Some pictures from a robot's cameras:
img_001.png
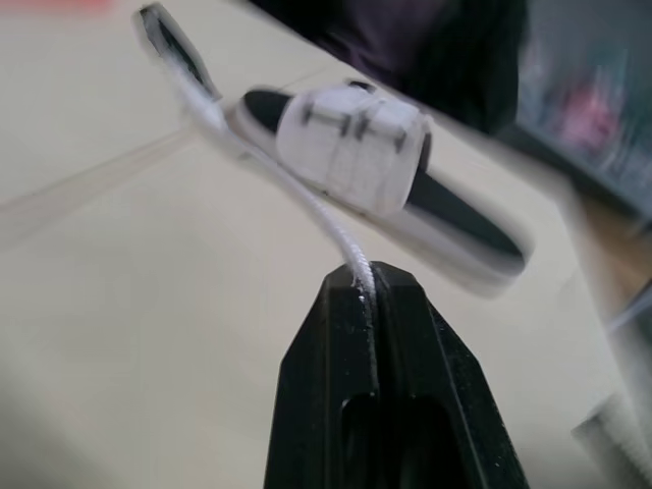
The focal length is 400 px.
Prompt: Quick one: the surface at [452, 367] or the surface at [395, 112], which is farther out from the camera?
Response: It's the surface at [395, 112].

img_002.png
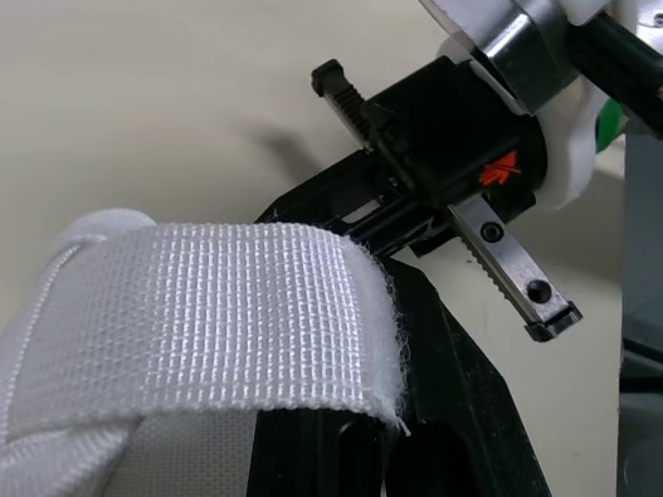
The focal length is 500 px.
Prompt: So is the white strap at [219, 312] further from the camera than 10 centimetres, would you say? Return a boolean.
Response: False

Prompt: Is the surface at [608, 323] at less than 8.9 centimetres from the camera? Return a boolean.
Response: False

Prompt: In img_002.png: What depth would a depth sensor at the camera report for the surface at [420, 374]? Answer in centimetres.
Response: Approximately 6.2 centimetres.

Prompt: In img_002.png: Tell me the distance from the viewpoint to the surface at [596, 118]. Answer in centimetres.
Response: Maybe 13.3 centimetres.

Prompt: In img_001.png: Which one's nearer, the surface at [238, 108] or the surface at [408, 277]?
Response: The surface at [408, 277] is closer to the camera.

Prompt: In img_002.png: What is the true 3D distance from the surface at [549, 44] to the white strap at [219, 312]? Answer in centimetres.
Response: My estimate is 7.6 centimetres.

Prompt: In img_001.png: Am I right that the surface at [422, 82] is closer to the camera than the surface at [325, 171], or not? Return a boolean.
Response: False

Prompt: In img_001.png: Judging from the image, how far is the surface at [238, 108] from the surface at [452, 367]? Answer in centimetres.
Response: About 30.1 centimetres, straight-line.

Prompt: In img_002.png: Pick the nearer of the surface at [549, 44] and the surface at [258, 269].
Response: The surface at [258, 269], I think.

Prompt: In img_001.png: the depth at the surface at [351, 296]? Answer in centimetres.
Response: About 7.2 centimetres.

